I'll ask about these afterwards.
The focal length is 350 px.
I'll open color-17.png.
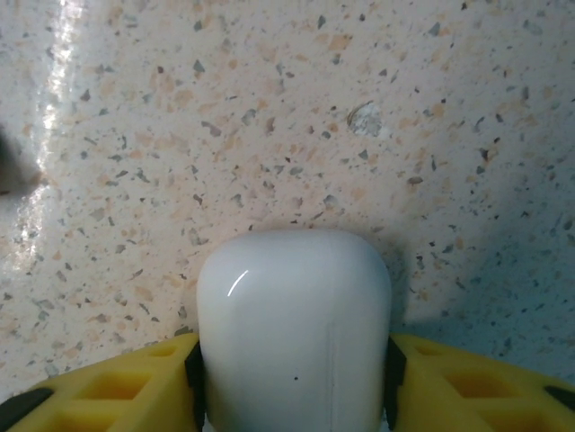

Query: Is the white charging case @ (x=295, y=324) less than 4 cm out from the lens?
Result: no
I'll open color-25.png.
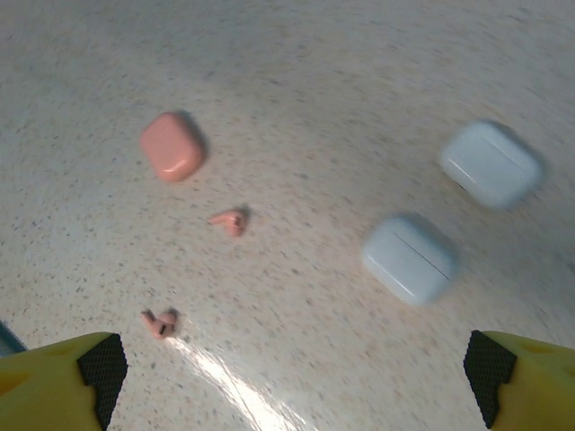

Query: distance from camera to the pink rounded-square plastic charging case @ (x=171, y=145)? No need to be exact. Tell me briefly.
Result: That's 29 cm.
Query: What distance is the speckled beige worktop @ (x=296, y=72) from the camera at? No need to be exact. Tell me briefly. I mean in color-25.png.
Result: The camera is 30 cm from the speckled beige worktop @ (x=296, y=72).
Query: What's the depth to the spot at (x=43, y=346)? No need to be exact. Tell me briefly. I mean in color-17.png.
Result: About 9 cm from the camera.
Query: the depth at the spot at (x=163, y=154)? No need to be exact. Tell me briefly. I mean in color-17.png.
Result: It's about 8 cm away.
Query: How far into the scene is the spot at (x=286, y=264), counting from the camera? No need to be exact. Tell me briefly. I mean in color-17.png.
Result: The depth is 7 cm.
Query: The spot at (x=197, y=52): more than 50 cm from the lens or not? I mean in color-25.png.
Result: no
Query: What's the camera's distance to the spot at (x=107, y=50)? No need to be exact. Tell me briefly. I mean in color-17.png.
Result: Estimated at 8 cm.
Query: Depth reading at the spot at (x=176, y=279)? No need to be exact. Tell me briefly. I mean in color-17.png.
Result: It's about 9 cm away.
